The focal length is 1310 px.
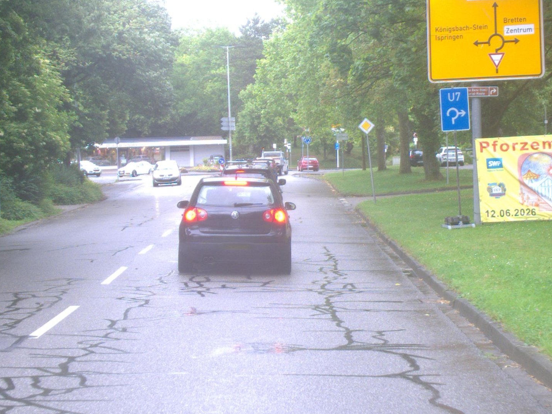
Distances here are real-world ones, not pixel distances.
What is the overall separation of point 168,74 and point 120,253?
38.2 meters

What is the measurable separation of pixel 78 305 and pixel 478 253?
774 centimetres

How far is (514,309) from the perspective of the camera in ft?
43.2

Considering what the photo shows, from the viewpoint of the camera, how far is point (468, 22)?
91.2 ft

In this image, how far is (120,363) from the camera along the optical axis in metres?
10.8

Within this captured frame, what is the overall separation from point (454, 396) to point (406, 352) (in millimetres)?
2332

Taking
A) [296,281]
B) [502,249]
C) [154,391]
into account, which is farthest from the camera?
[502,249]

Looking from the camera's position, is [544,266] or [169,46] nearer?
[544,266]

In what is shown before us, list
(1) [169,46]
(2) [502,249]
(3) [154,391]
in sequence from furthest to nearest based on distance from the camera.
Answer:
1. (1) [169,46]
2. (2) [502,249]
3. (3) [154,391]

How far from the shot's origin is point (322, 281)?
18.8m

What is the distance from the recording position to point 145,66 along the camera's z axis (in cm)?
6251

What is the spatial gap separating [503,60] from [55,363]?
18560 millimetres

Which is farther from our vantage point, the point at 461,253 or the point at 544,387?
the point at 461,253

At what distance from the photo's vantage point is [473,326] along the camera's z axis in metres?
13.6

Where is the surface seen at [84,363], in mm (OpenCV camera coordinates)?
(-1593, 1294, 10909)

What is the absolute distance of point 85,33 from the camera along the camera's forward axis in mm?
23689

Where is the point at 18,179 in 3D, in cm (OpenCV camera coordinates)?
(-824, -86, 4204)

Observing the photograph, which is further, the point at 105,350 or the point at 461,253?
the point at 461,253

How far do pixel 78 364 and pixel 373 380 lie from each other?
2.54 meters

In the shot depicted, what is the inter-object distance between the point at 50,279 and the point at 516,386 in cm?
1087

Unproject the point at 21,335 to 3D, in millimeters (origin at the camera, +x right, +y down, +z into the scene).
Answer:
(-2451, 1234, 12644)

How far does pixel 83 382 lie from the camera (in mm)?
9759

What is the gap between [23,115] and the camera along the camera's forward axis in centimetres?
3590
